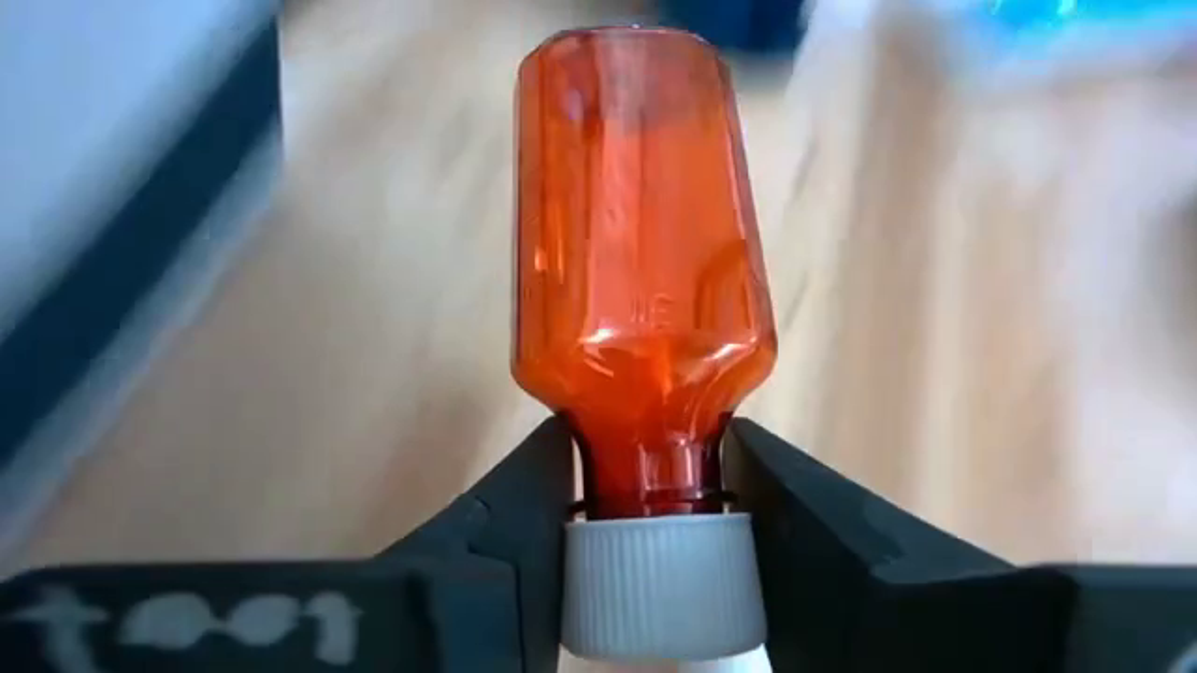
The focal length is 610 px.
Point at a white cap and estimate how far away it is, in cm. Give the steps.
Location: (663, 582)
Opposite edges: (565, 587), (758, 587)
Size in the image = 758 - 565 = 193 px
Real size: about 2.7 cm
Distance from the camera = focal length * real size / size in the image = 610 * 2.7 / 193 = 8.5 cm
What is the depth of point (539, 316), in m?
0.095
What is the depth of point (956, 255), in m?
0.257
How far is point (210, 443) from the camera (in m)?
0.201
